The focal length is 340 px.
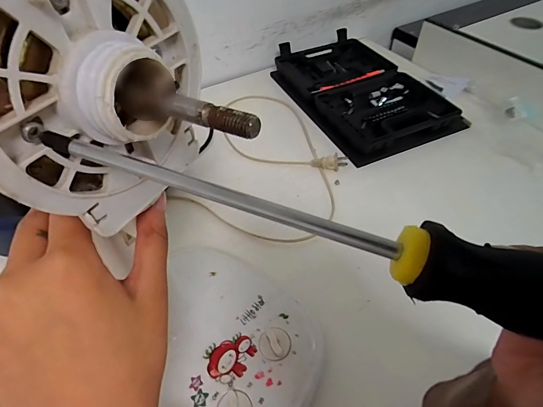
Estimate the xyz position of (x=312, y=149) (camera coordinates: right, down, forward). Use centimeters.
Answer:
(7.1, -9.4, 59.3)

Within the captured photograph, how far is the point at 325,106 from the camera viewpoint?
0.630 meters

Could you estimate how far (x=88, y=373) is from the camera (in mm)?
143

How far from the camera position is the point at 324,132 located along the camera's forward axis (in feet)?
2.037

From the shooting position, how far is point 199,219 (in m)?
0.487

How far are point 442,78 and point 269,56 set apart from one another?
383 millimetres

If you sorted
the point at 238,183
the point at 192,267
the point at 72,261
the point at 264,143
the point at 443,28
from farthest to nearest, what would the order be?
the point at 443,28
the point at 264,143
the point at 238,183
the point at 192,267
the point at 72,261

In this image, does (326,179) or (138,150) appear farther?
(326,179)

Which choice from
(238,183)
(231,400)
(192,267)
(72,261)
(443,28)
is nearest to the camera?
(72,261)

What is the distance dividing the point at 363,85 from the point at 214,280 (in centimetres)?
48.8

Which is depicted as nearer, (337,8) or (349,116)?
(349,116)

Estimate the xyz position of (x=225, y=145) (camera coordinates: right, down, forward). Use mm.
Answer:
(-82, -104, 600)

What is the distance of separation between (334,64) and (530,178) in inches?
17.16

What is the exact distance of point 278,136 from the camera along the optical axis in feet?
1.994

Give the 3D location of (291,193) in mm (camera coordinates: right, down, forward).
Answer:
(31, -15, 520)

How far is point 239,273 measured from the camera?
38.3cm

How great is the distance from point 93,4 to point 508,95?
0.741 m

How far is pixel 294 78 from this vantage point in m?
0.675

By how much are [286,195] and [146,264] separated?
0.354 meters

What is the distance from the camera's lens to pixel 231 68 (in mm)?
740

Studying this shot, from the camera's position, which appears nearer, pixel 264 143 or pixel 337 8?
pixel 264 143

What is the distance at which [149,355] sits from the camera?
0.160 metres

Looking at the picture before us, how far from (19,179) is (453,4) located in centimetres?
130.0
